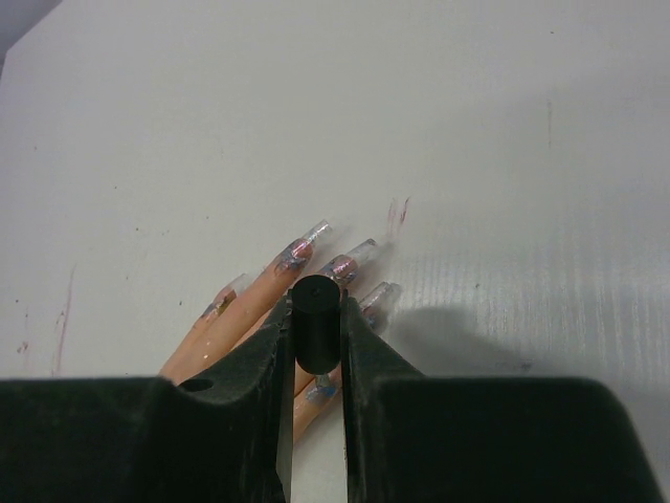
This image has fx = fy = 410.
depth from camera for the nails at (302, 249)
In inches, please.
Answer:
7.3 inches
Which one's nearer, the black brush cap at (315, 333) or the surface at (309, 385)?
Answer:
the black brush cap at (315, 333)
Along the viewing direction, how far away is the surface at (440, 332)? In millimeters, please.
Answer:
158 millimeters
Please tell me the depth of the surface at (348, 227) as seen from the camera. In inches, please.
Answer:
7.6 inches
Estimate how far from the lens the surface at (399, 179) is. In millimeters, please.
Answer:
181 millimeters
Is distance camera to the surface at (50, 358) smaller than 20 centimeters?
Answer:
nope
